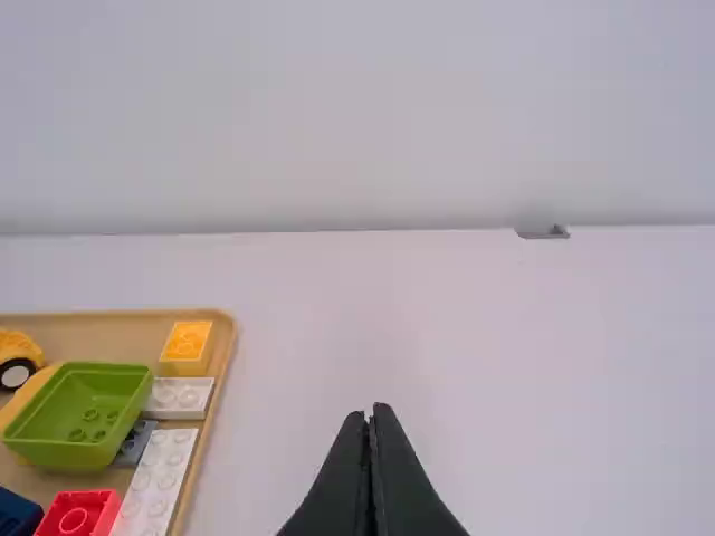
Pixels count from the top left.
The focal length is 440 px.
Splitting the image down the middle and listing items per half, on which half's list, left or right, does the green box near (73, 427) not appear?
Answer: right
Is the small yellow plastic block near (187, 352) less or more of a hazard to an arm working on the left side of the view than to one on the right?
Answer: more
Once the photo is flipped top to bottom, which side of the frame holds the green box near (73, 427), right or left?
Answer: left
